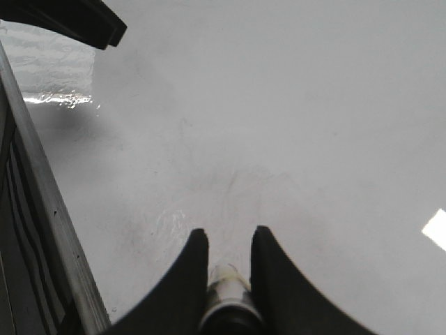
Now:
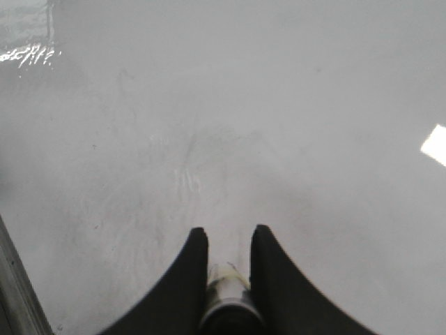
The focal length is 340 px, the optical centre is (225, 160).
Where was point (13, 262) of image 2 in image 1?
[79, 256]
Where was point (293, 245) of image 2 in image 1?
[309, 258]
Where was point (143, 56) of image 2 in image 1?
[201, 110]
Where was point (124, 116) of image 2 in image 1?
[181, 152]
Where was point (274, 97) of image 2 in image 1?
[301, 149]
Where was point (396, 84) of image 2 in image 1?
[393, 149]
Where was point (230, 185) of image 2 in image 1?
[262, 211]
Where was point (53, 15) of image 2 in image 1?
[130, 73]
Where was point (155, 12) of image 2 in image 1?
[213, 80]
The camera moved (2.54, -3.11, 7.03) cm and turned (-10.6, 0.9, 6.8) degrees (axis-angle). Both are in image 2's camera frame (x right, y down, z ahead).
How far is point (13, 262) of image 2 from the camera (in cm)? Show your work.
In image 1: (79, 256)
Lens distortion: small
With the camera's turn undone = (79, 256) rotated by (10.6, -0.9, -6.8) degrees = (87, 207)
Shift in x = 87 − 13 = 74 px
Pixels from centre = 87 − 225 = -138 px
Depth = (focal length × move right − pixels from centre × move ahead) ÷ shift = (340 × 2.54 − (-138) × 7.03) ÷ 74 = (863.6 − (-970.14)) ÷ 74 = 1833.74 ÷ 74 = 24.8 cm
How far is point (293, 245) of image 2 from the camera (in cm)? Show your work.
In image 1: (309, 258)
Lens distortion: small
With the camera's turn undone = (309, 258) rotated by (10.6, -0.9, -6.8) degrees = (308, 183)
Shift in y = 183 − 245 = -62 px
Pixels from centre = 183 − 160 = 23 px
Depth = (focal length × move down − pixels from centre × move ahead) ÷ shift = (340 × (-3.11) − 23 × 7.03) ÷ (-62) = (-1057.4 − 161.69) ÷ (-62) = -1219.09 ÷ (-62) = 19.7 cm
